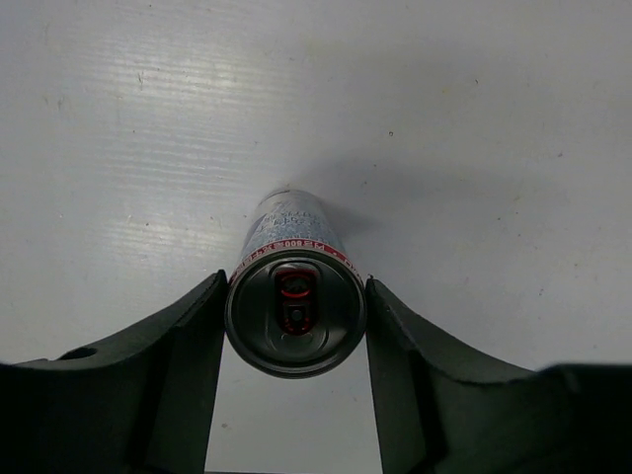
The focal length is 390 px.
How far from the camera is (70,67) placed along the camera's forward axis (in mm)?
226

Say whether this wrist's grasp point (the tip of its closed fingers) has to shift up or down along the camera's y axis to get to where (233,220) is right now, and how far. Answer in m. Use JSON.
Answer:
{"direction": "up", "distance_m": 0.030}

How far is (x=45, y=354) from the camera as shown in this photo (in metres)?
0.273

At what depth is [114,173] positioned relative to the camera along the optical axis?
24.4 centimetres

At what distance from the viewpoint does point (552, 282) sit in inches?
11.59

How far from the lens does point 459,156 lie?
262 mm

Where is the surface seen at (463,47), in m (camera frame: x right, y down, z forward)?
(0.095, -0.122, 0.243)

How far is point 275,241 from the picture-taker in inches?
5.43

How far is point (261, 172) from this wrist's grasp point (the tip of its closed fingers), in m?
0.124

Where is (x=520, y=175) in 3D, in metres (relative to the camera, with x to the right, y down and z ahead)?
(0.145, -0.045, 0.269)

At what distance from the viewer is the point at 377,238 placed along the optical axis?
0.893ft

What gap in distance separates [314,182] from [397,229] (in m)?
0.067

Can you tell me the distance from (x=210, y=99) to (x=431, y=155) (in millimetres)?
147

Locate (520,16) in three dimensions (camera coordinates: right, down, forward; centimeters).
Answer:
(13.0, -14.1, 24.1)

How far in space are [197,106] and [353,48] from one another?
0.335ft

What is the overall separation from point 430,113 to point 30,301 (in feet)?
0.978

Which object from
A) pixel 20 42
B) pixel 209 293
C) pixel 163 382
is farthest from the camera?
pixel 20 42

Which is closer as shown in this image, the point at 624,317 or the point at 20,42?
the point at 20,42

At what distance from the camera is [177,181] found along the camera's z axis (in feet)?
0.818

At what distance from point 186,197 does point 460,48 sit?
0.658ft

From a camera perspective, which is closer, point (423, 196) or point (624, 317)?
point (423, 196)

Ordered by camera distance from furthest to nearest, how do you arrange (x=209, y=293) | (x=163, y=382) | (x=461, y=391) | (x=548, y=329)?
(x=548, y=329), (x=209, y=293), (x=163, y=382), (x=461, y=391)

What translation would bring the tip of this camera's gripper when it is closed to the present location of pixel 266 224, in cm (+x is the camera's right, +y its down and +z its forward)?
(-1.6, -2.4, 2.2)

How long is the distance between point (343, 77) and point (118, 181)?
6.20 inches

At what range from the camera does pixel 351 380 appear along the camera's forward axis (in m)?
0.302

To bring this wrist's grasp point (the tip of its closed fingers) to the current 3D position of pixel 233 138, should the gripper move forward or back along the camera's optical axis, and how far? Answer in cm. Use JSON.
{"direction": "forward", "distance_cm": 9.6}

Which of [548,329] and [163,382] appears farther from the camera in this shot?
[548,329]
